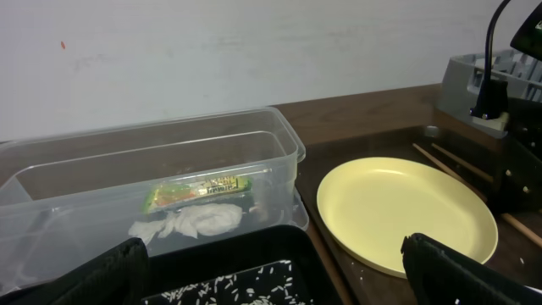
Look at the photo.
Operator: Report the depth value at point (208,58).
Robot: It's about 54.5 cm away.
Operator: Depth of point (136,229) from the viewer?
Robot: It's roughly 25.6 cm from the lens.
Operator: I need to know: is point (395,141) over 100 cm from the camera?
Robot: No.
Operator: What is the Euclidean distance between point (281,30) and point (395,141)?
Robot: Straight line: 30.8 cm.
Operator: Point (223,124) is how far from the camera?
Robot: The camera is 35.0 cm from point (223,124).
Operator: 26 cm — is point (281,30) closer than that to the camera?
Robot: No.
